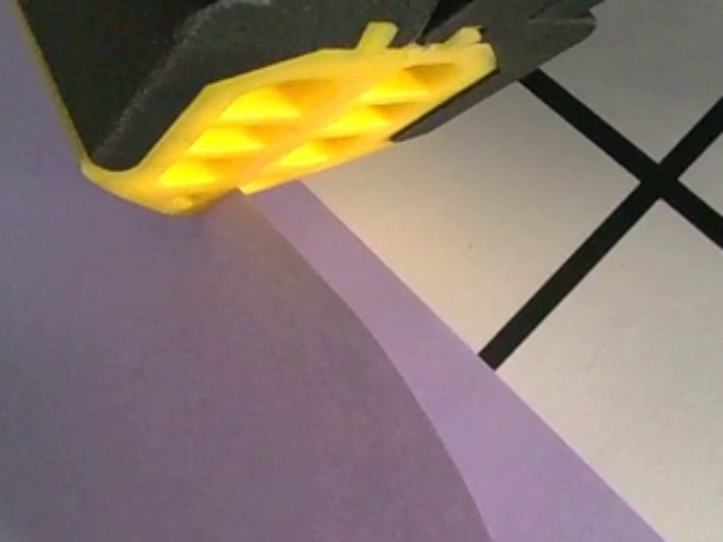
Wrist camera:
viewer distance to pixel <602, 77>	142 millimetres.
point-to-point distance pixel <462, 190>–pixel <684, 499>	61 millimetres.
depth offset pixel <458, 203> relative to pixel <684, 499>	22 millimetres.
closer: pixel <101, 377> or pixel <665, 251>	Pixel <665, 251>.
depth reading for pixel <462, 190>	145 millimetres.
